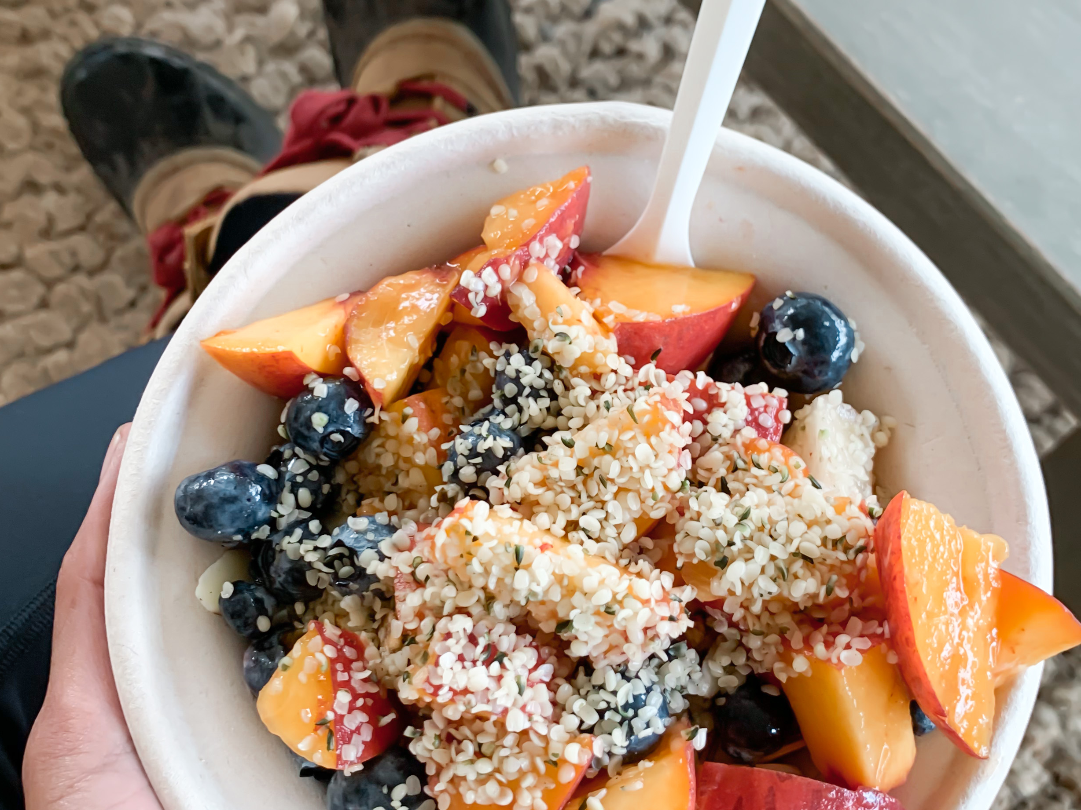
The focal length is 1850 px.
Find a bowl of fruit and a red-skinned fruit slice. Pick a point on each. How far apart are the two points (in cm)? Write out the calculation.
Bowl of fruit: pixel (576, 586), depth ≈ 33.1 cm
Red-skinned fruit slice: pixel (943, 614), depth ≈ 33.0 cm
Gap in the image plane ≈ 6.6 cm
Depth gap = 33.1 − 33.0 = 0.1 cm
Distance = √(gap in the image plane² + depth gap²) = √(6.6² + 0.1²) = 6.6 cm
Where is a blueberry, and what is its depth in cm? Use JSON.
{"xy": [386, 808], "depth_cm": 33.5}
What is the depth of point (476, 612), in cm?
33.3
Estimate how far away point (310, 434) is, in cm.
35.3
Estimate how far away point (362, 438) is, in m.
0.36
